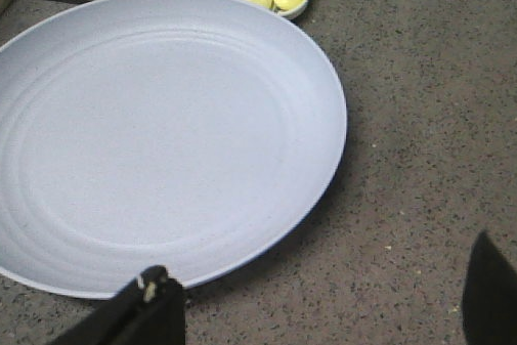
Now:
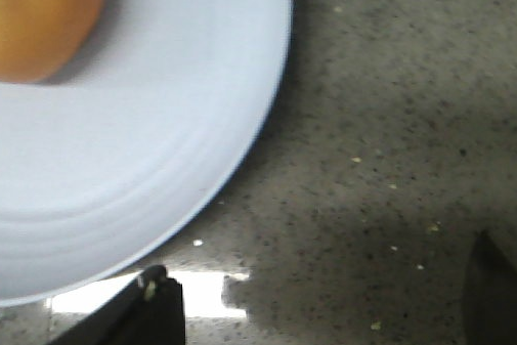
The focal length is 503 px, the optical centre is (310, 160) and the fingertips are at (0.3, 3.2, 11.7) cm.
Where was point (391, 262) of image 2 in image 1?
[418, 335]
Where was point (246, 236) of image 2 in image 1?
[294, 297]
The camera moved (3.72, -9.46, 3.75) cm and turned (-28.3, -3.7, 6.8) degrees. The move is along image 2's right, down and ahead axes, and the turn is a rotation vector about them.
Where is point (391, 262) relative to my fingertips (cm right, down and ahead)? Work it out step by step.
Same point in image 1: (418, 335)
Lens distortion: small
With the camera's turn undone = (418, 335) rotated by (28.3, 3.7, -6.8) degrees = (453, 65)
Disparity in y = 65 − 262 = -197 px
Pixels from centre = 65 − 160 = -95 px
Depth = (focal length × move down − pixels from centre × move ahead) ÷ disparity = (503 × (-9.46) − (-95) × 3.75) ÷ (-197) = (-4758.38 − (-356.25)) ÷ (-197) = -4402.13 ÷ (-197) = 22.3 cm
Right of the camera = (x − centre x) × depth ÷ focal length = (391 − 310) × 22.3 ÷ 503 = 3.6 cm
Down from the camera = (y − centre y) × depth ÷ focal length = (262 − 160) × 22.3 ÷ 503 = 4.5 cm
From the fingertips = (right, down, depth) − fingertips = (3.6, 4.5, 22.3) − (0.3, 3.2, 11.7) = (3.3, 1.3, 10.6) cm
Between the fingers? no
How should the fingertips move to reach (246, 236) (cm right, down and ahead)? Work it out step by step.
Same point in image 1: (294, 297)
Lens distortion: small
With the camera's turn undone = (294, 297) rotated by (28.3, 3.7, -6.8) degrees = (328, 43)
Disparity in y = 43 − 236 = -193 px
Pixels from centre = 43 − 160 = -117 px
Depth = (focal length × move down − pixels from centre × move ahead) ÷ disparity = (503 × (-9.46) − (-117) × 3.75) ÷ (-193) = (-4758.38 − (-438.75)) ÷ (-193) = -4319.63 ÷ (-193) = 22.4 cm
Right of the camera = (x − centre x) × depth ÷ focal length = (246 − 310) × 22.4 ÷ 503 = -2.9 cm
Down from the camera = (y − centre y) × depth ÷ focal length = (236 − 160) × 22.4 ÷ 503 = 3.4 cm
From the fingertips = (right, down, depth) − fingertips = (-2.9, 3.4, 22.4) − (0.3, 3.2, 11.7) = (-3.2, 0.2, 10.7) cm
Between the fingers? no
